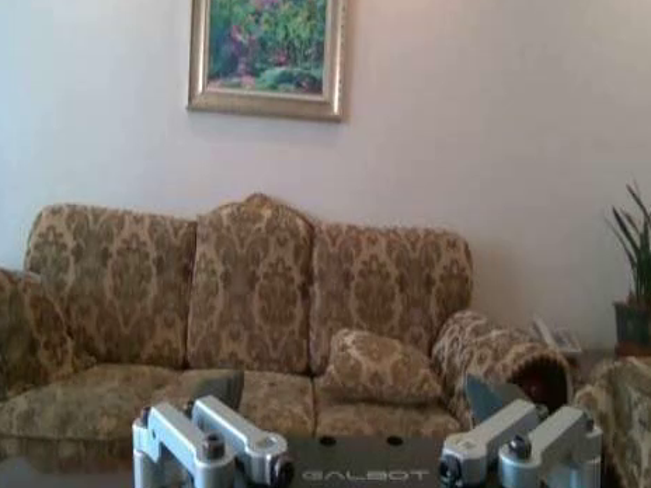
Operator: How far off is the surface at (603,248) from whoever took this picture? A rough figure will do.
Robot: 2.4 meters from the camera.
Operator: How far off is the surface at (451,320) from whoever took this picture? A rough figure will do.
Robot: 2.0 meters from the camera.
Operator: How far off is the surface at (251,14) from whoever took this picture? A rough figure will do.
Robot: 2.3 meters from the camera.
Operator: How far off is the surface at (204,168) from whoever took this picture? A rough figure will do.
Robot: 2.3 meters from the camera.
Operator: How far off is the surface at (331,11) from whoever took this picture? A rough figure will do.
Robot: 2.3 meters from the camera.
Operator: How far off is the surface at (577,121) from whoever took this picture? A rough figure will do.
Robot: 2.4 meters from the camera.
